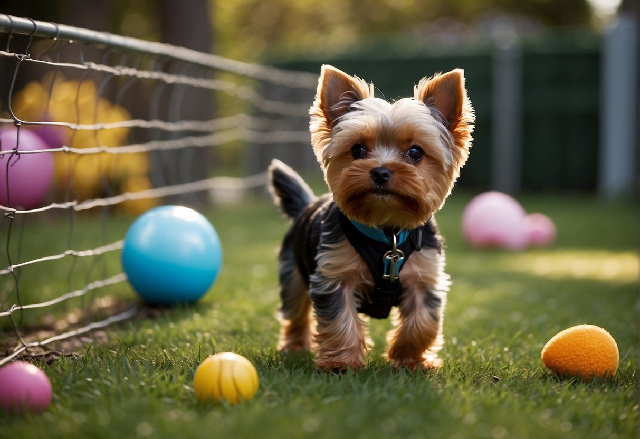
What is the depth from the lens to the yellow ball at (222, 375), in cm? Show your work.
Opposite edges: (193, 378), (258, 379)
Real span parallel to the image plane ≈ 29.4 cm
Span in pixels = √((258 - 193)² + (379 - 378)²) = 65 px
Focal length ≈ 680 px
Depth = focal length · real span / span in pixels = 680 · 29.4 / 65 = 307.6 cm
